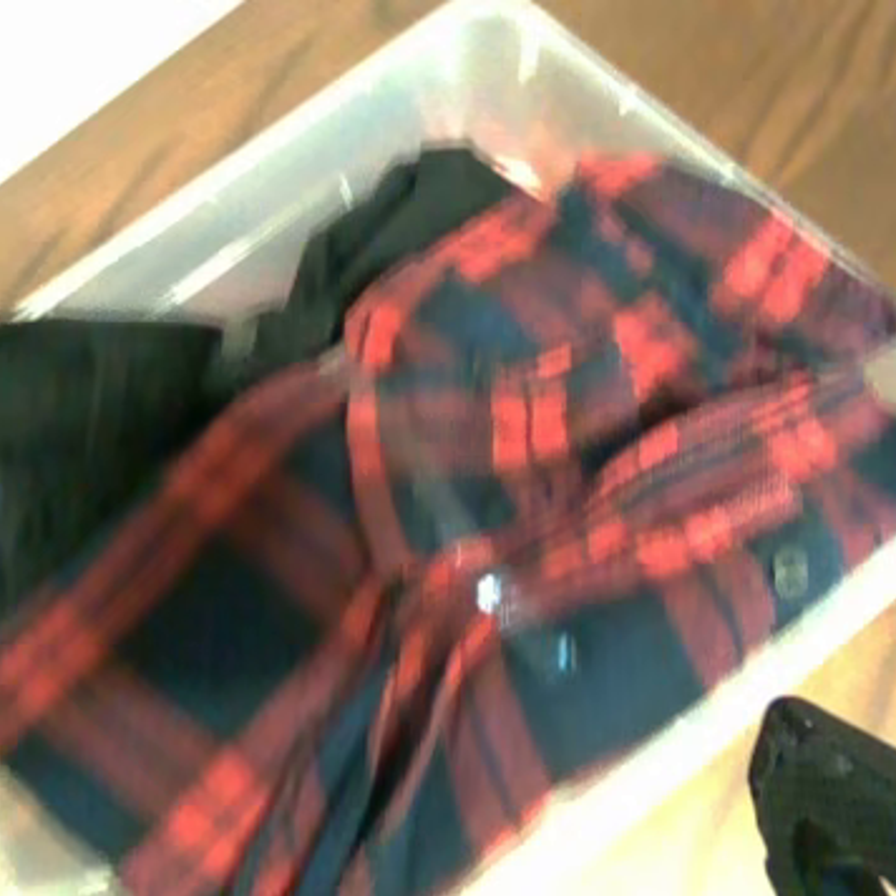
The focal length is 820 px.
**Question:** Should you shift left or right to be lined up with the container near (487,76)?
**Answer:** Right.

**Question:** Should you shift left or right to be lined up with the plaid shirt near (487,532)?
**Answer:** Right.

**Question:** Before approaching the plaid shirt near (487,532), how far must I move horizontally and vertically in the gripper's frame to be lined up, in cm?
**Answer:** Right: 4.8 centimeters; down: 7.1 centimeters.

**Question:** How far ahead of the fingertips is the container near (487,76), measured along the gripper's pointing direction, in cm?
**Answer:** 32.0 centimeters.

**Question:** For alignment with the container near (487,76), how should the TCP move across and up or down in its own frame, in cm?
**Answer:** Right: 6.2 centimeters; up: 6.4 centimeters.

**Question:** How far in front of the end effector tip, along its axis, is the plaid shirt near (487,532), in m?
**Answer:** 0.163 meters.

